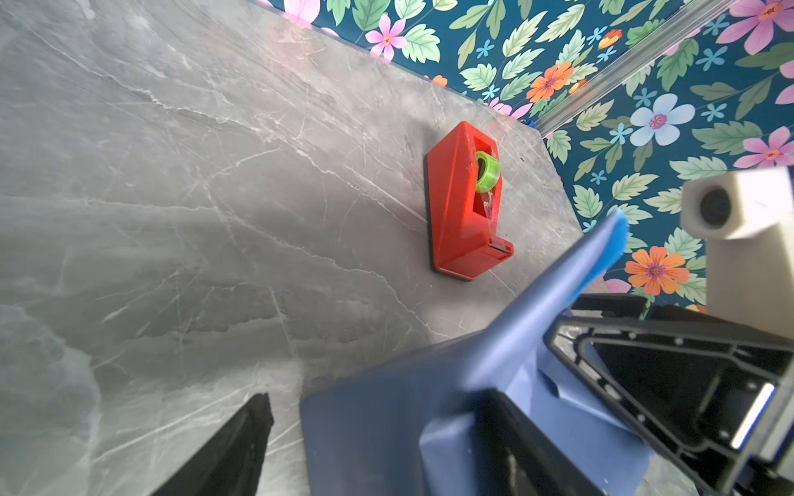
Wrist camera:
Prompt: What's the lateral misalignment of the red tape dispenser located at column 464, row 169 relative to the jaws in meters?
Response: right 0.092

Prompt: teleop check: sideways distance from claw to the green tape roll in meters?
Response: right 0.116

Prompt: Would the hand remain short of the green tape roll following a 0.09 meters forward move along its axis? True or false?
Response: true

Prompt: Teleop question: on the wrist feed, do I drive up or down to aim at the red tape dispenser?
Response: up

